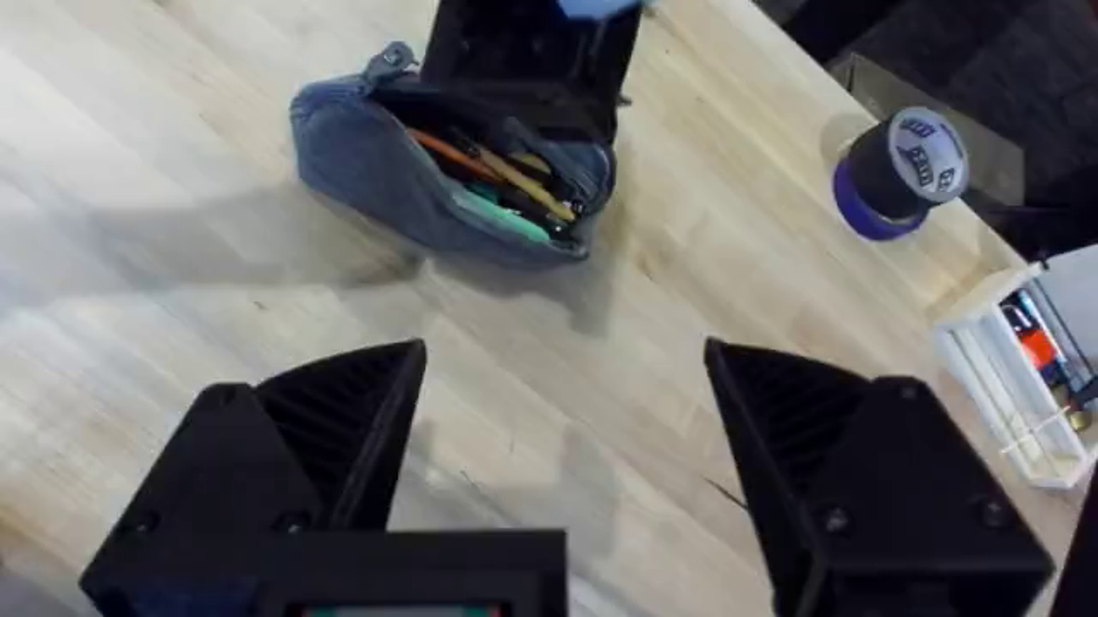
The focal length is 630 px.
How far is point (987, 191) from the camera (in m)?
1.90
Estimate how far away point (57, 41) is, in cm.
42.6
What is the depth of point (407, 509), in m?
0.43
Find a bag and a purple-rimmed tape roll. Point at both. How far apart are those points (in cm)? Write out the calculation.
Bag: pixel (467, 160), depth ~ 46.0 cm
Purple-rimmed tape roll: pixel (901, 172), depth ~ 55.0 cm
Difference across the image ~ 36.8 cm
Depth difference = 55.0 - 46.0 = 9.0 cm
Straight-line distance = sqrt(difference across the image**2 + depth difference**2) = sqrt(36.8**2 + 9.0**2) = 37.9 cm
